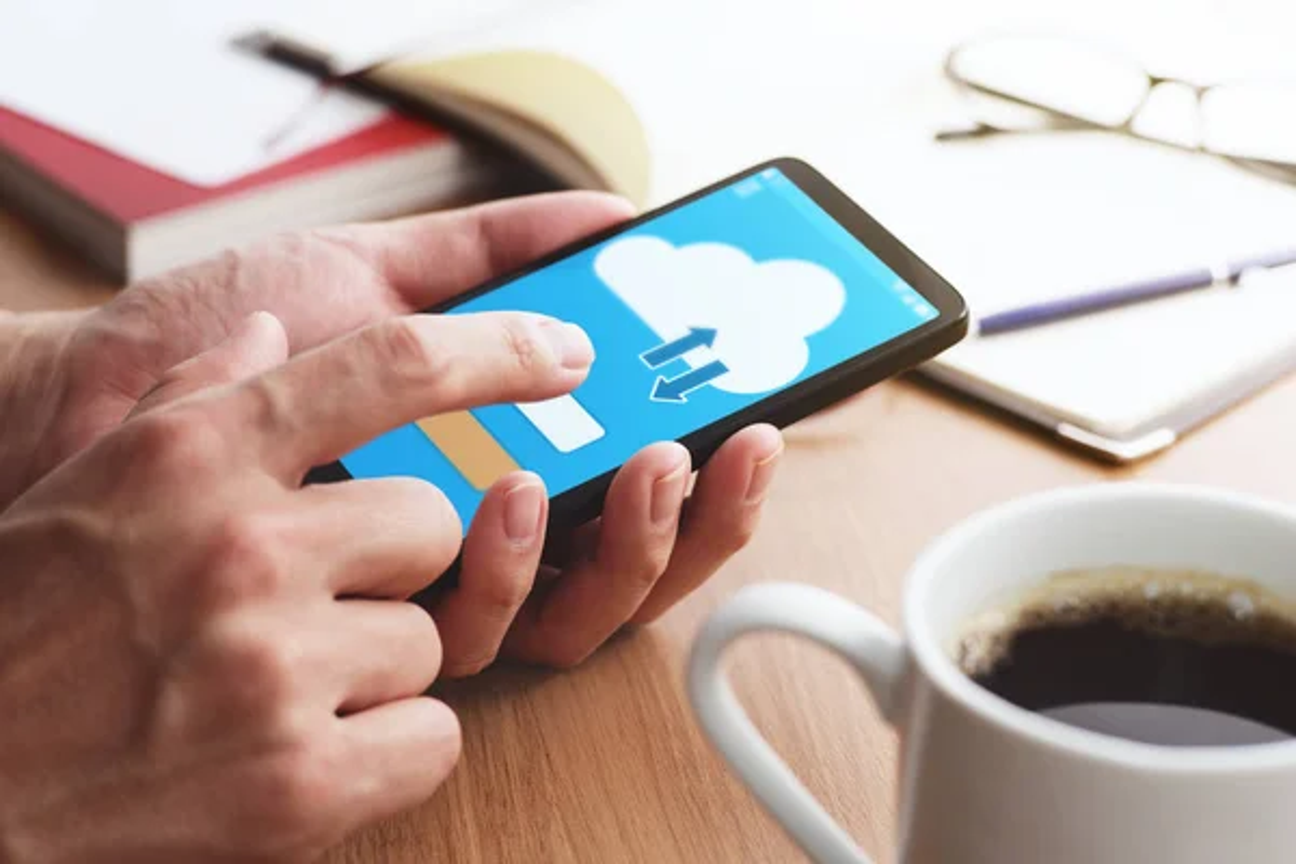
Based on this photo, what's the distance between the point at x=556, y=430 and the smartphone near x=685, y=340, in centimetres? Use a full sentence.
In the real scene, the point at x=556, y=430 and the smartphone near x=685, y=340 are separated by 3 centimeters, point to point.
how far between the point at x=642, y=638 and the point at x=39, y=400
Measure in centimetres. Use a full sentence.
distance from the point at x=642, y=638 to the point at x=39, y=400 is roughly 14 centimeters
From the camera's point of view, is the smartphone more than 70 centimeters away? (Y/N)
N
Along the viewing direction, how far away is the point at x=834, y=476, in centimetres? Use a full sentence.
The distance from the camera to the point at x=834, y=476 is 56 centimeters.
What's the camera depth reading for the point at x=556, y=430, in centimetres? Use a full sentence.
Relative to the camera, the point at x=556, y=430 sits at a depth of 51 centimeters.
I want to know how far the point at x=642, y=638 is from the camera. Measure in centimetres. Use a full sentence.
From the viewpoint of this photo, the point at x=642, y=638 is 52 centimeters away.
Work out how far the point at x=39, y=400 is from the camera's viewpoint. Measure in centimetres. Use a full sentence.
The distance from the camera to the point at x=39, y=400 is 56 centimeters.
